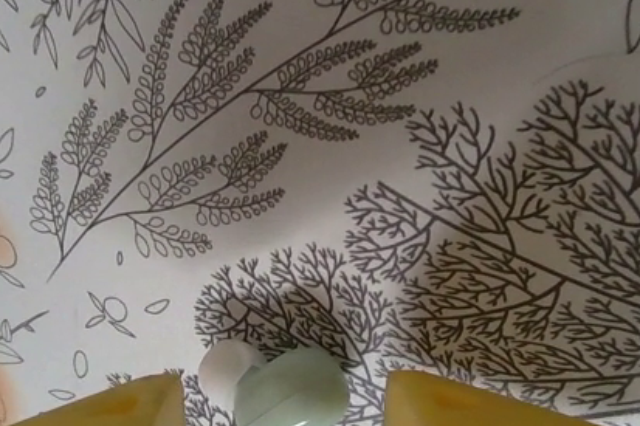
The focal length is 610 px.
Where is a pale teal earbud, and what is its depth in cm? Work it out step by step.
Position in the image: (284, 401)
Edge pixels: (235, 417), (318, 348)
Size in pixels = √((318 - 235)² + (417 - 348)²) = 108 px
Physical size ≈ 1.8 cm
Depth = focal length · physical size / size in pixels = 610 · 1.8 / 108 = 10.2 cm
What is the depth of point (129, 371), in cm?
12.8
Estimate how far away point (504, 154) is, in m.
0.084
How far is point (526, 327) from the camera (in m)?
0.090
